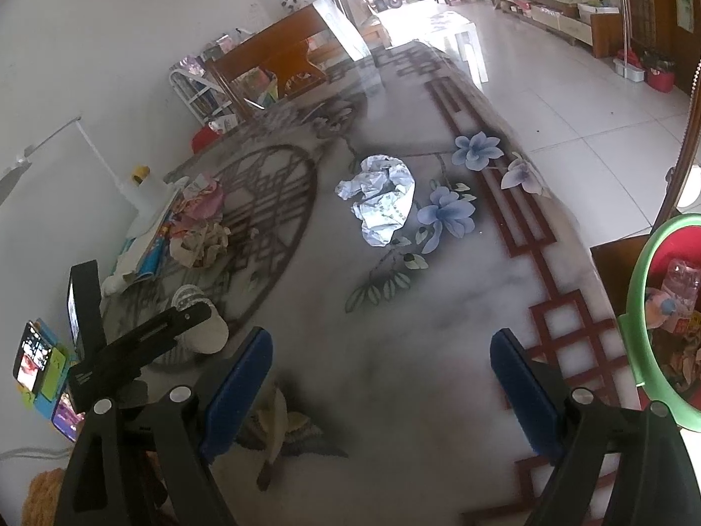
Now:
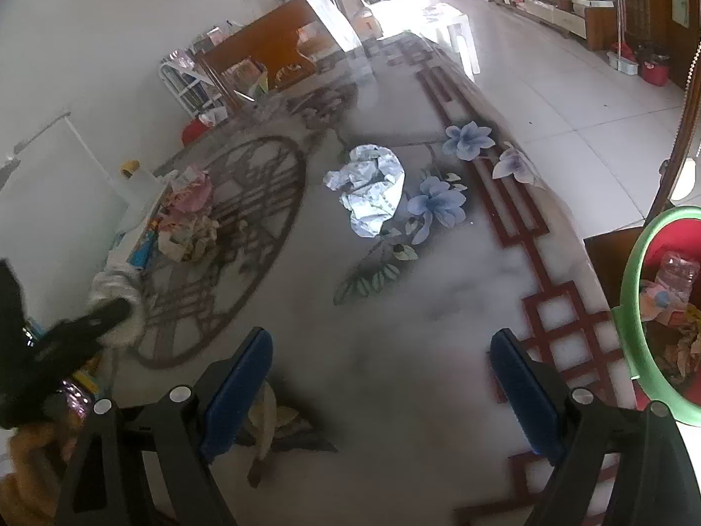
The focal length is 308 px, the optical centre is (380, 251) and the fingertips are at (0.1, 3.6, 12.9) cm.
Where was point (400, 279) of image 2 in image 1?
[410, 287]
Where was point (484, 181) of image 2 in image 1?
[492, 191]
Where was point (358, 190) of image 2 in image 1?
[369, 200]
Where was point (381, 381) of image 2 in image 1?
[391, 388]
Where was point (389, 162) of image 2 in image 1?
[400, 172]
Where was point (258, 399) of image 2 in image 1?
[267, 404]
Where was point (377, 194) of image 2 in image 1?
[388, 204]
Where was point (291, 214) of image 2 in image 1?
[302, 223]
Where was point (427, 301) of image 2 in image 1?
[436, 309]
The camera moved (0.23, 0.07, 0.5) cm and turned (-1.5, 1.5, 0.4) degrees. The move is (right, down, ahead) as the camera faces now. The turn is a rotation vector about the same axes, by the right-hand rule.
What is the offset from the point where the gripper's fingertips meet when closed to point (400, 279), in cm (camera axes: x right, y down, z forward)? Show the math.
In image 1: (410, 287)
Lens distortion: small
Corrected for the turn = (410, 287) rotated by (1.5, -1.5, -0.4) degrees = (402, 279)
Shift in x = 402 - 400 = 2 px, too small to triangulate
Depth by eye ≈ 23.9 cm
Right of the camera = (x - centre x) * depth / focal length = (400 - 380) * 23.9 / 308 = 1.6 cm
Down from the camera = (y - centre y) * depth / focal length = (279 - 251) * 23.9 / 308 = 2.2 cm
From the fingertips = (right, down, depth) - fingertips = (1.6, 2.2, 23.9) - (0.1, 3.6, 12.9) = (1.5, -1.4, 11.0) cm
If I closed now, would that point be between the fingertips? no
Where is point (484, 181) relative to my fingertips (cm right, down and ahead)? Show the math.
In image 1: (492, 191)
Lens distortion: small
Corrected for the turn = (492, 191) rotated by (1.5, -1.5, -0.4) degrees = (483, 182)
Shift in x = 483 - 484 = -1 px, too small to triangulate
Depth by eye ≈ 26.0 cm
Right of the camera ≈ 9.3 cm
Down from the camera ≈ -6.2 cm
From the fingertips = (right, down, depth) - fingertips = (9.3, -6.2, 26.0) - (0.1, 3.6, 12.9) = (9.2, -9.8, 13.1) cm
If I closed now, would that point be between the fingertips? no
